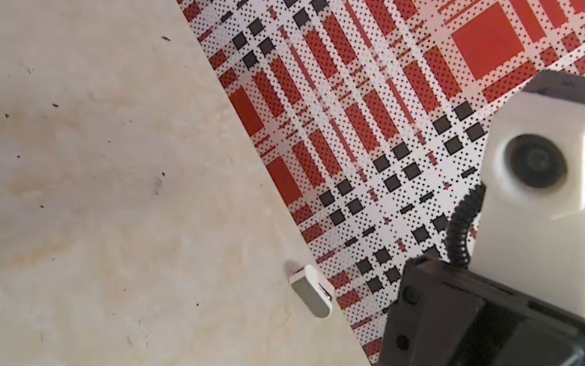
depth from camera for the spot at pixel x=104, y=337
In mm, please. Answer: 425 mm
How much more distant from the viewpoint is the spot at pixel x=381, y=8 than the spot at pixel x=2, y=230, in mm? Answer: 261 mm
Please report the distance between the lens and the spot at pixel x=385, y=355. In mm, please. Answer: 214 mm
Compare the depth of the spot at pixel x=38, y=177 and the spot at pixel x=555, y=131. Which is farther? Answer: The spot at pixel x=38, y=177
